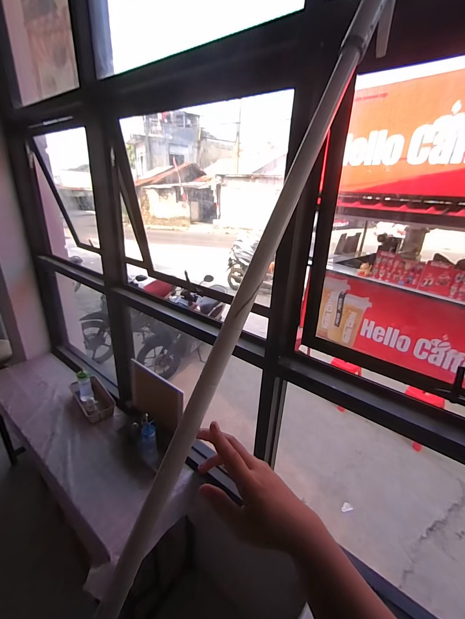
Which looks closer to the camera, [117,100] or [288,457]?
[117,100]

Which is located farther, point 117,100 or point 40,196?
point 40,196

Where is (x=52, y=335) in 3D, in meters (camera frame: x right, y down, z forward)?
(-1.322, 0.193, 2.040)

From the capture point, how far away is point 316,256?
742 millimetres

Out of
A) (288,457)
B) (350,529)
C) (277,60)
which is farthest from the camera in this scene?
(288,457)

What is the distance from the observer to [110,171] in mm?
1163

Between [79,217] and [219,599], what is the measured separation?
240.1cm

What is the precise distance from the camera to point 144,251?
1.420 m

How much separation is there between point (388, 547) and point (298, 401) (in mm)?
1190

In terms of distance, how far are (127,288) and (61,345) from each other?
46.87 inches

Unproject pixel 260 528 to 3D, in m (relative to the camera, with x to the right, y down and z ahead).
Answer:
(0.029, 0.226, 0.287)

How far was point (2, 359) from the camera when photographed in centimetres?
218.4

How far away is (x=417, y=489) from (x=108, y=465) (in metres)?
2.055

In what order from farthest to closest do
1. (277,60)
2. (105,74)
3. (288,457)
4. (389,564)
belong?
(288,457), (389,564), (277,60), (105,74)

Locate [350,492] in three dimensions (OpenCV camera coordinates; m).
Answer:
(0.814, 1.255, 1.909)

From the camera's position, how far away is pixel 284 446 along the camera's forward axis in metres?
2.396

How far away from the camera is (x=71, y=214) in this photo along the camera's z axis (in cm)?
187.0

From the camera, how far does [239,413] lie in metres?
2.556

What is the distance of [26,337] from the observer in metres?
1.930

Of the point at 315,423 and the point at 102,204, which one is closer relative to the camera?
the point at 102,204

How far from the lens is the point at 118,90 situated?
3.380 ft

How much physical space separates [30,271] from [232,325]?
6.592 ft

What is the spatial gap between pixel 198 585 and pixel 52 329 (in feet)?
5.960
